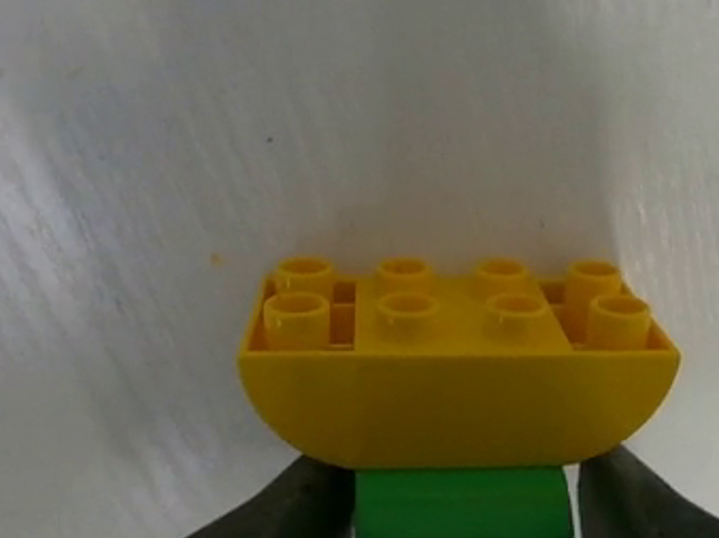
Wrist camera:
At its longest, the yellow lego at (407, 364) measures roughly 2.3 inches.
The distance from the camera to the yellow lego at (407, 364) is 4.3 inches.
